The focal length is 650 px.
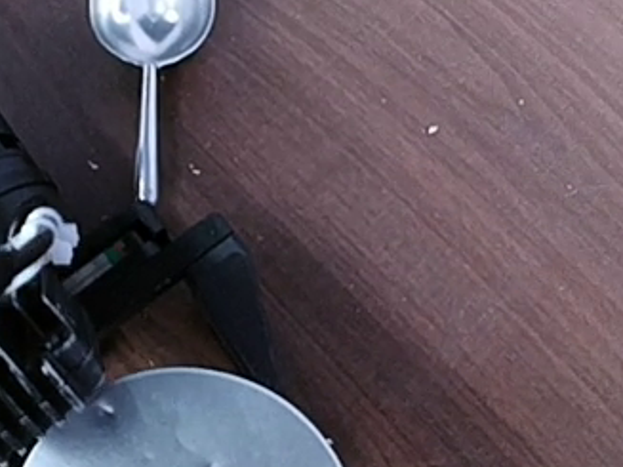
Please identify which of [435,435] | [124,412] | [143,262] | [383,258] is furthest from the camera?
[383,258]

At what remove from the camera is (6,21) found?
12.33 inches

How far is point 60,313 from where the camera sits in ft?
0.38

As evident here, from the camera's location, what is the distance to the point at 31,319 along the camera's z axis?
112 mm

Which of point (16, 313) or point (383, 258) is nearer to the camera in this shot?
point (16, 313)

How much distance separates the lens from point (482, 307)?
273 millimetres

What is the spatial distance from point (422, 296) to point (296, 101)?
108mm

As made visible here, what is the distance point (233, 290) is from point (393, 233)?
0.339ft

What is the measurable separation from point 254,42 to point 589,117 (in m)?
0.18

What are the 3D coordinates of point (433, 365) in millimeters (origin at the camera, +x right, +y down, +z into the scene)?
(51, 53, 262)

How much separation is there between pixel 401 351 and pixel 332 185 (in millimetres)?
79

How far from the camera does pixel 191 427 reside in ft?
0.47

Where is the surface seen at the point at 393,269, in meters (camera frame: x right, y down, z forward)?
(0.035, 0.015, 0.276)

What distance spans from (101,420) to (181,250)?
66 millimetres

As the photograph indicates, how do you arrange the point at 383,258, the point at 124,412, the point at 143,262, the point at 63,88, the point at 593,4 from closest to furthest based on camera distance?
1. the point at 124,412
2. the point at 143,262
3. the point at 383,258
4. the point at 63,88
5. the point at 593,4

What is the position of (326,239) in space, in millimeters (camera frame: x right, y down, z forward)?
(6, 2, 279)

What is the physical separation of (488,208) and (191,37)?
0.15 meters

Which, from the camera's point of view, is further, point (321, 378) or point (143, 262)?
point (321, 378)

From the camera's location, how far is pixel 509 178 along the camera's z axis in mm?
298

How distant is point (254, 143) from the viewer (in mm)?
294

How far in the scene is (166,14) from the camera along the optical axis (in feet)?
0.93

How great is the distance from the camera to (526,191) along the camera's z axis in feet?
0.97

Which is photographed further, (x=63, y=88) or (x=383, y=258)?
(x=63, y=88)
